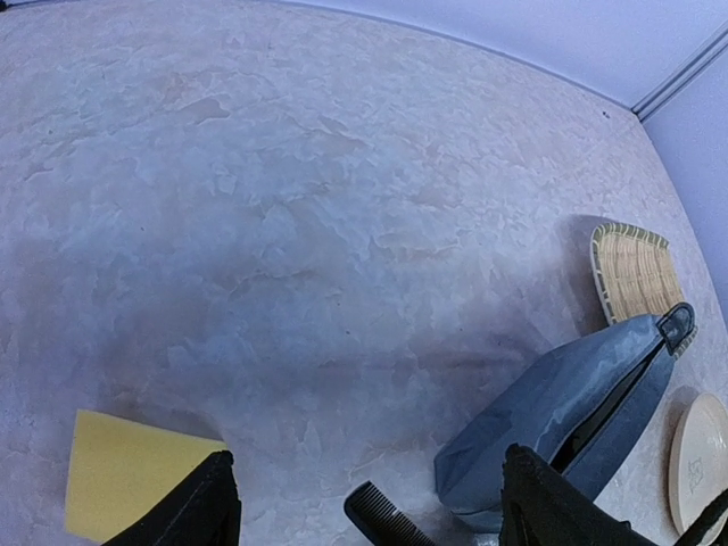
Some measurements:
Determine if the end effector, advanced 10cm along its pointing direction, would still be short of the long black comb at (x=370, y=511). no
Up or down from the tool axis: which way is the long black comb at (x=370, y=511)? down
